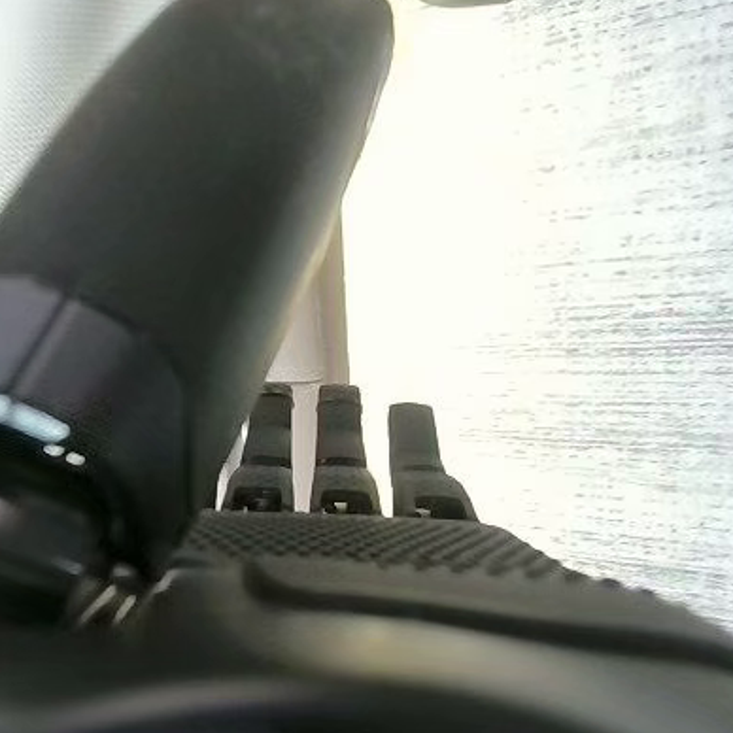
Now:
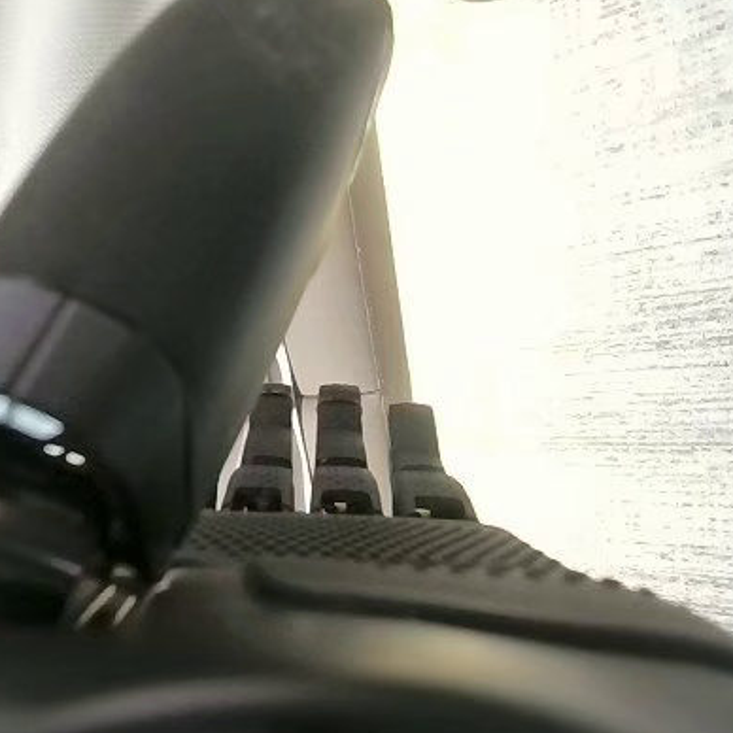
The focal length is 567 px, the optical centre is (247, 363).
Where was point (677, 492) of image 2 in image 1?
[571, 483]
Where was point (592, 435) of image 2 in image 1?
[503, 429]
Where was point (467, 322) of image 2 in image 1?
[401, 318]
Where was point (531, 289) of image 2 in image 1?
[461, 293]
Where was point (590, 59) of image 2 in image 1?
[532, 83]
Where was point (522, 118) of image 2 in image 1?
[467, 131]
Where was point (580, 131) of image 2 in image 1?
[518, 149]
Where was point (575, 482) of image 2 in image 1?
[484, 471]
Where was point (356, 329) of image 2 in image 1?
[302, 319]
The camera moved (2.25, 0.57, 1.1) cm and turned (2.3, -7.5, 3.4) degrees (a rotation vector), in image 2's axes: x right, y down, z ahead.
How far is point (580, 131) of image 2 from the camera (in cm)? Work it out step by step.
In image 1: (518, 149)
Lens distortion: small
With the camera's turn undone = (518, 149) rotated by (-2.3, 7.5, -3.4) degrees = (597, 141)
Disparity in x = 597 − 580 = 17 px
Pixels from centre = 597 − 247 = 350 px
Depth = (focal length × move right − pixels from centre × move ahead) ÷ disparity = (567 × 2.25 − 350 × 1.1) ÷ 17 = (1275.75 − 385) ÷ 17 = 890.75 ÷ 17 = 52.4 cm
